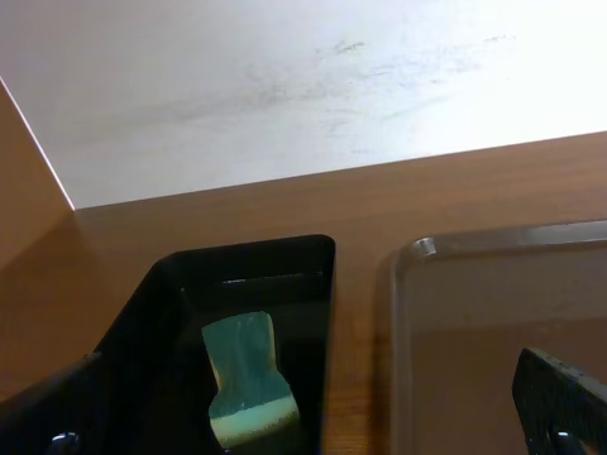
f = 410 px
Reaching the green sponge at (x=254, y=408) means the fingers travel 3.7 cm left, 14.0 cm down and 10.7 cm forward.
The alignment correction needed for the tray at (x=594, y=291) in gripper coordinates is 21.8 cm right and 11.2 cm down.
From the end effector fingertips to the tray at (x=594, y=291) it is 31.2 cm.
